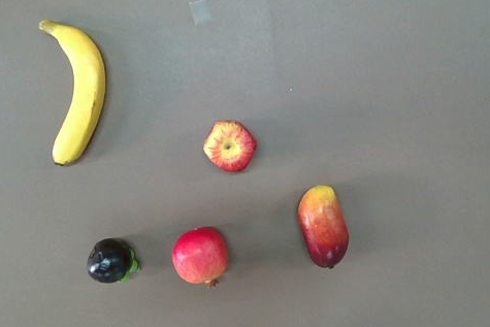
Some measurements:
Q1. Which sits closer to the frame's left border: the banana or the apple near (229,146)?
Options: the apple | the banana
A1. the banana

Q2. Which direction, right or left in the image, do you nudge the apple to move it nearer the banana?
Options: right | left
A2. left

